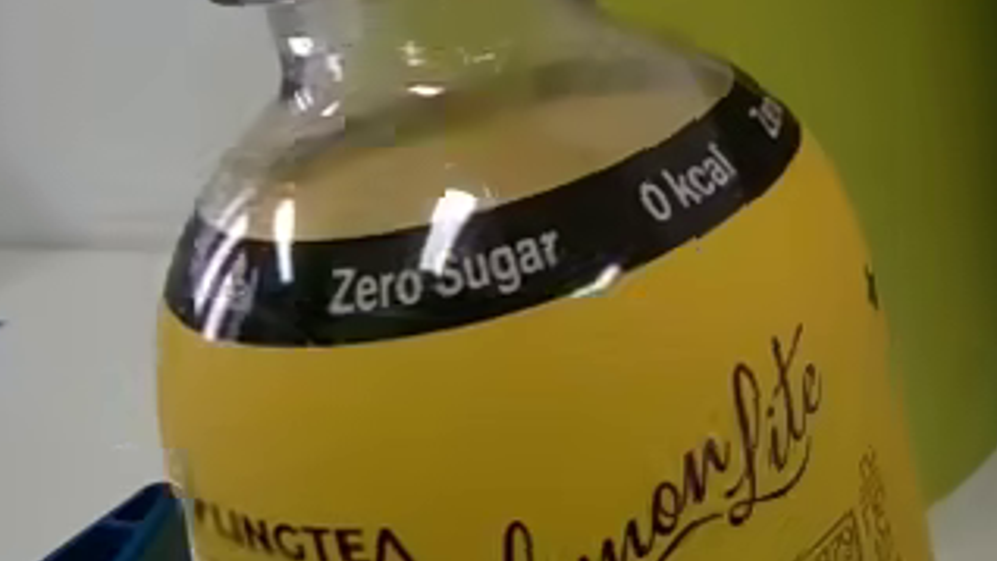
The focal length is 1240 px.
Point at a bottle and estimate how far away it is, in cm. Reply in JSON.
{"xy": [553, 471], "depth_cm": 8.1}
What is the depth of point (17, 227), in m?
0.73
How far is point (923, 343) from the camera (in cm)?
29.8
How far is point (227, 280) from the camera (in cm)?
9.1
